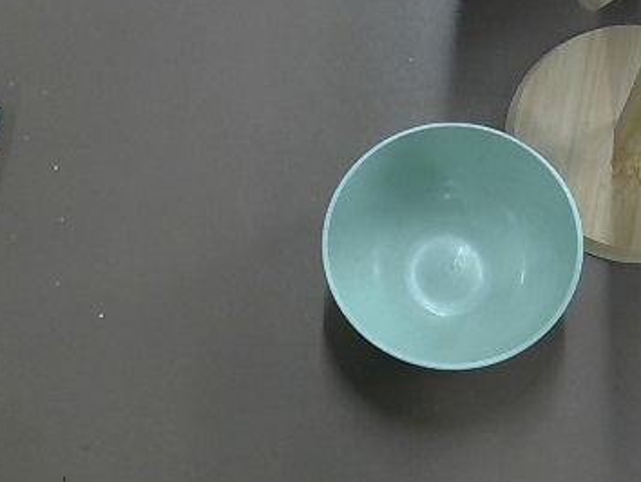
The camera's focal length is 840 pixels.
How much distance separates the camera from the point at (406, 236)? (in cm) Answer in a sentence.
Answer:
That's 47.6 cm.
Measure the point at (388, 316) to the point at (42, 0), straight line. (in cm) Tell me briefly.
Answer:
roughly 32.6 cm
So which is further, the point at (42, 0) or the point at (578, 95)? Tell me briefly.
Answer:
Probably the point at (42, 0).
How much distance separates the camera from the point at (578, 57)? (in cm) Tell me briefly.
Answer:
50.1 cm from the camera.
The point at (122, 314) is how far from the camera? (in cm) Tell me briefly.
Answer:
Approximately 50.2 cm.
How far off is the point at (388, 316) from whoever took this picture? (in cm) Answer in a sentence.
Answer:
Its depth is about 45.3 cm.
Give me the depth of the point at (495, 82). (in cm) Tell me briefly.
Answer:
About 51.5 cm from the camera.
